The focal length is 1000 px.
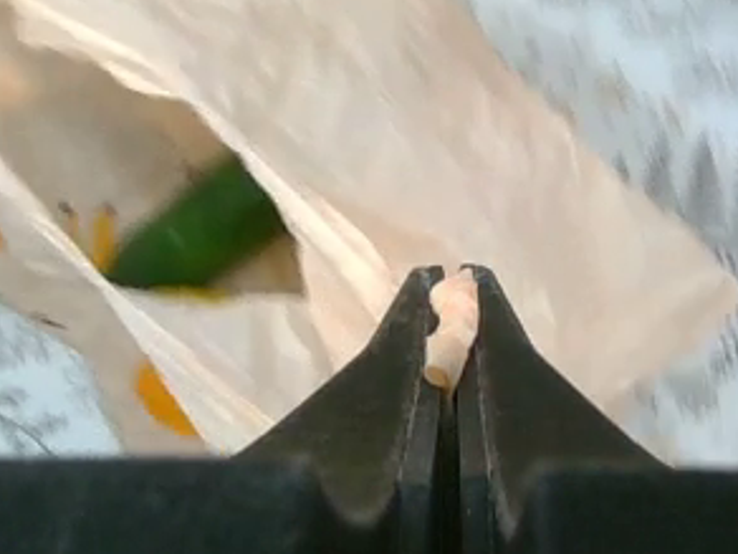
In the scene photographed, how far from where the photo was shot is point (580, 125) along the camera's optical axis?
0.437 metres

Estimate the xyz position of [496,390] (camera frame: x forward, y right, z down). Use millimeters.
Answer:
(98, 13, 11)

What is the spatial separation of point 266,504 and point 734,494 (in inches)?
0.63

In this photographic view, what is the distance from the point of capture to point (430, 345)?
0.368 feet

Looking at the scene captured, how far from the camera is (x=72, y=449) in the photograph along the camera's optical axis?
477mm

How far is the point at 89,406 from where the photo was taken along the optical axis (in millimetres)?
479

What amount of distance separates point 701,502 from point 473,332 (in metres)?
0.083

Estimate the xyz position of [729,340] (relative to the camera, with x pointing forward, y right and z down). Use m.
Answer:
(0.396, 0.146, 0.026)

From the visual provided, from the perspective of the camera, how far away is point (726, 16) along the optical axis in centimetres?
42.7

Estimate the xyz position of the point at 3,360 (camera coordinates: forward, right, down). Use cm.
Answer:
(50.0, -17.4, 3.8)

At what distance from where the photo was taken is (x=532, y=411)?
93 millimetres

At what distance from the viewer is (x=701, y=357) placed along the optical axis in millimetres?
398

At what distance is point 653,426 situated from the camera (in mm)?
398

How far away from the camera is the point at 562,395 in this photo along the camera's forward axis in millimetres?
97
